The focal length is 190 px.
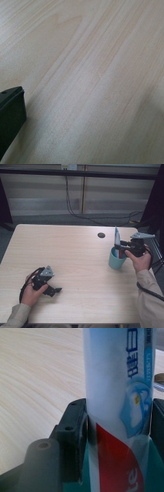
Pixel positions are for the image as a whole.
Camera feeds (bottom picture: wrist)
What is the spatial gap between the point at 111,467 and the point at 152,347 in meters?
0.06

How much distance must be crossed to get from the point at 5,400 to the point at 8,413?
1.27 inches

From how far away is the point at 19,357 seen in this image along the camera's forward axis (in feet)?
1.36

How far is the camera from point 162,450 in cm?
8.4

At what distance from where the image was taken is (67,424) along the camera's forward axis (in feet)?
0.26

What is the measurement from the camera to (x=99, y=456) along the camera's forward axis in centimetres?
9.1

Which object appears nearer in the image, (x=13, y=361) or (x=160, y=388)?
(x=160, y=388)

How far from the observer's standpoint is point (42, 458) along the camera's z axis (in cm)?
6.4

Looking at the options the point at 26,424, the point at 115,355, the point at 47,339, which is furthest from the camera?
the point at 47,339

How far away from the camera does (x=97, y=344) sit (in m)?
0.07

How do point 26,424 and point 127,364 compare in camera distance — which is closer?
point 127,364

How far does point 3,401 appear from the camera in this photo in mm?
326

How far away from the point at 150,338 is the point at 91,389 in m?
0.03

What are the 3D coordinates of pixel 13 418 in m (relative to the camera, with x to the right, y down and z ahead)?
(-0.101, 0.013, 0.295)

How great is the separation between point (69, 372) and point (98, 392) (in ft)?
0.92

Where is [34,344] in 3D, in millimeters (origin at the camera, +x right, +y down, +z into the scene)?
(-110, -154, 449)

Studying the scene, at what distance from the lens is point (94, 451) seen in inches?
3.67

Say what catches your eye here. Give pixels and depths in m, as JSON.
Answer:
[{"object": "toothpaste tube", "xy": [119, 385], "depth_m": 0.077}]
